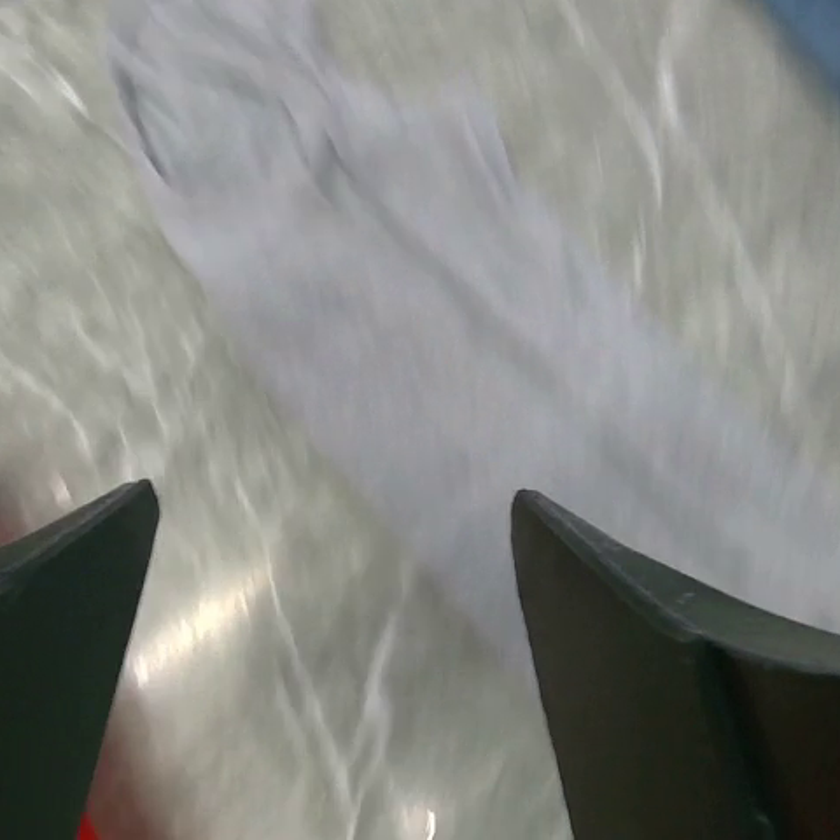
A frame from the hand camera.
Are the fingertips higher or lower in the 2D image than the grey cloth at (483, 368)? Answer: lower
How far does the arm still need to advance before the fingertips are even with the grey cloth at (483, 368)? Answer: ~17.0 cm
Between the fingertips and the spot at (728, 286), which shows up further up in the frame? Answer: the spot at (728, 286)
